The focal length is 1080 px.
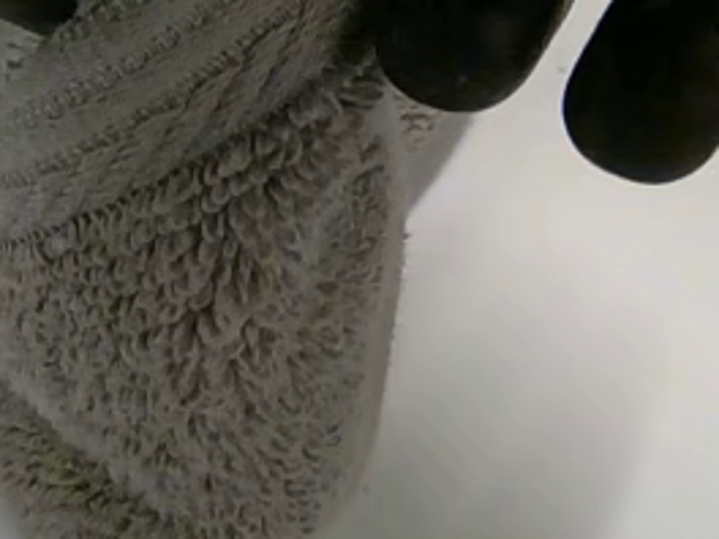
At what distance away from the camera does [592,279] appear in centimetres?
34.0

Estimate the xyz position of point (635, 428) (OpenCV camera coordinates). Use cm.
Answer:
(7.3, 4.2, 29.2)

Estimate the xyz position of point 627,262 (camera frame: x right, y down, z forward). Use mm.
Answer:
(87, -3, 353)

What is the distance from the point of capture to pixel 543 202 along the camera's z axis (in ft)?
1.193

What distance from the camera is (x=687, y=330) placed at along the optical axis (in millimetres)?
334

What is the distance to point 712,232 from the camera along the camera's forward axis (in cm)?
38.6

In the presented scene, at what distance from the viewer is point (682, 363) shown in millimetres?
321

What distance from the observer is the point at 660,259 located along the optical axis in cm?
36.1

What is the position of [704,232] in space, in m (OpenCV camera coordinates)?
(0.121, -0.013, 0.384)

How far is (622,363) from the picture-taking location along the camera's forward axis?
31.2cm

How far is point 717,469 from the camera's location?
290 millimetres

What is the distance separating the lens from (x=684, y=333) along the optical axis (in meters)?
0.332
